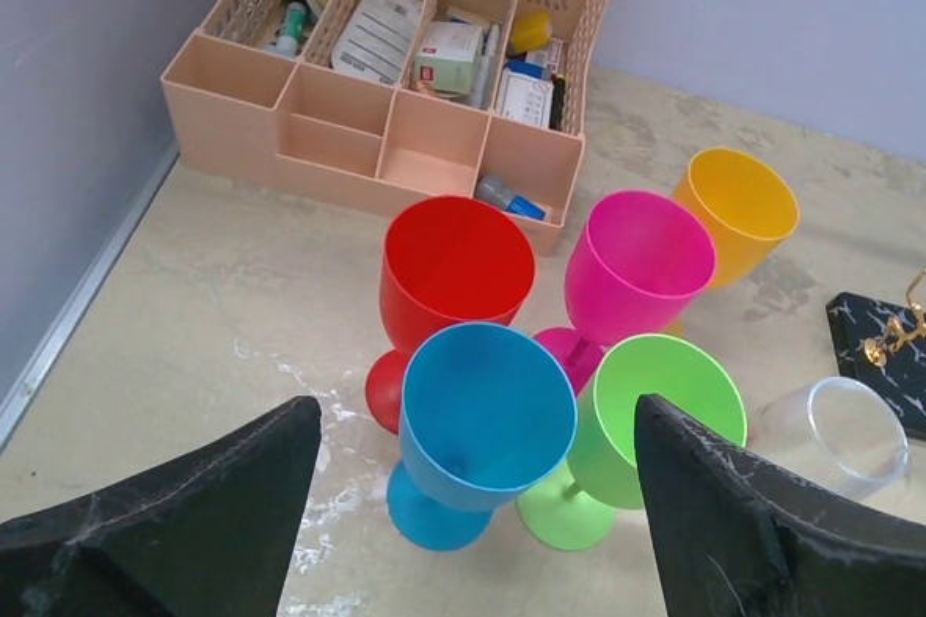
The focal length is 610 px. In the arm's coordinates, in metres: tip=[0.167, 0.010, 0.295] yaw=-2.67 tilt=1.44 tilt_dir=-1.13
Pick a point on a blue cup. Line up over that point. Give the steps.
Blue cup: at (487, 396)
Going straight down, the gripper lands at: (387, 602)
Error right in the image: about 0.038 m
Error up in the image: about 0.090 m
Image right, in the arm's axes = (cos(yaw), sin(yaw)) = (cos(-2.67), sin(-2.67)) = (-0.891, -0.454)
Image up, in the arm's axes = (-sin(yaw), cos(yaw)) = (0.454, -0.891)
Move = error right * image right + error up * image up = 0.038 * (-0.891, -0.454) + 0.090 * (0.454, -0.891) = (0.007, -0.097) m
Goal = tip + move = (0.167, 0.010) + (0.007, -0.097) = (0.174, -0.087) m
Length of the move = sqrt(0.007^2 + (-0.097)^2) = 0.097 m
Lined up before the move (within 0.02 m)? 0.097 >= 0.02, so no
